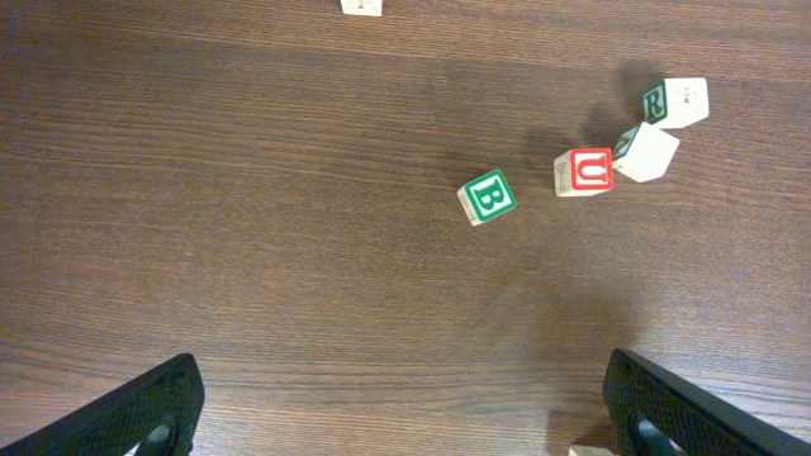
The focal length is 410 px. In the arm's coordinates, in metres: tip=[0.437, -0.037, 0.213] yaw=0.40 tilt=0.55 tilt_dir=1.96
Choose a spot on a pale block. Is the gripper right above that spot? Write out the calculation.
Pale block: pixel (677, 99)
Where the gripper would land: (401, 300)
Error right in the picture: about 0.201 m
Error up in the picture: about 0.151 m
Picture right, in the arm's axes = (cos(yaw), sin(yaw)) = (cos(0.40), sin(0.40)) = (0.921, 0.389)
Picture up, in the arm's axes = (-sin(yaw), cos(yaw)) = (-0.389, 0.921)
Move = error right * picture right + error up * picture up = 0.201 * (0.921, 0.389) + 0.151 * (-0.389, 0.921) = (0.126, 0.217) m
Goal = tip + move = (0.437, -0.037) + (0.126, 0.217) = (0.563, 0.180) m
Length of the move = sqrt(0.126^2 + 0.217^2) = 0.251 m
Lined up (within 0.02 m)? 0.251 >= 0.02, so no
